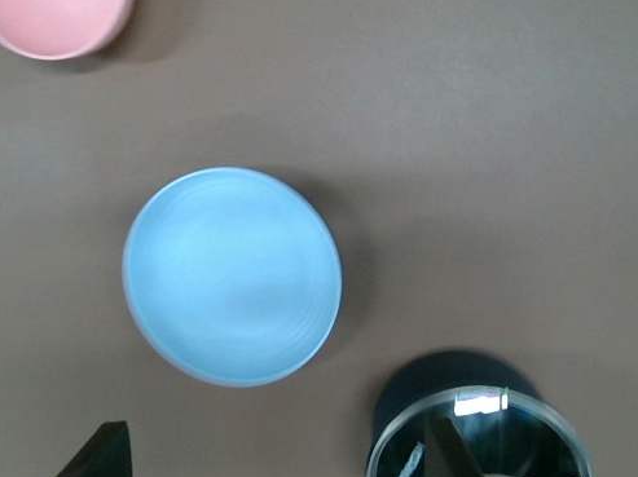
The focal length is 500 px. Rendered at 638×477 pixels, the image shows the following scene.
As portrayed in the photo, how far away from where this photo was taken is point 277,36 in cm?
42.5

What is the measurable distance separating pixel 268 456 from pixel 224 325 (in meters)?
0.14

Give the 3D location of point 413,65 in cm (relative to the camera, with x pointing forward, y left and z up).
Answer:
(41.8, -7.8, 14.4)

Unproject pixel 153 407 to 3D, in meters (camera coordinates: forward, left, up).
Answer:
(0.500, 0.168, -0.172)

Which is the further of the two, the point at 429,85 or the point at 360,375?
the point at 360,375

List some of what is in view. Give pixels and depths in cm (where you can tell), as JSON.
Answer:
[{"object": "blue plate", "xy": [233, 275], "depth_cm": 46.3}, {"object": "pot", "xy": [476, 450]}]

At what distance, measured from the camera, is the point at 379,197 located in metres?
0.44

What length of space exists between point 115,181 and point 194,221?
8.6 cm

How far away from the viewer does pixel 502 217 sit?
0.43 meters

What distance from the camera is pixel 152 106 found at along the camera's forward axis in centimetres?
44.7

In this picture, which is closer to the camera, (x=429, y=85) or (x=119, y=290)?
(x=429, y=85)

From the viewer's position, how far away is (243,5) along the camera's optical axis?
1.388 ft

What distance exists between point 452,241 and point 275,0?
0.834ft

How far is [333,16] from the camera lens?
0.42 metres

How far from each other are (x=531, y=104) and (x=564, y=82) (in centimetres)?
3.0

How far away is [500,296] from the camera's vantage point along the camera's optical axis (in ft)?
1.46

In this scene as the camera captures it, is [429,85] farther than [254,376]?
No

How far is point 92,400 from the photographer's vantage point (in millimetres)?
506
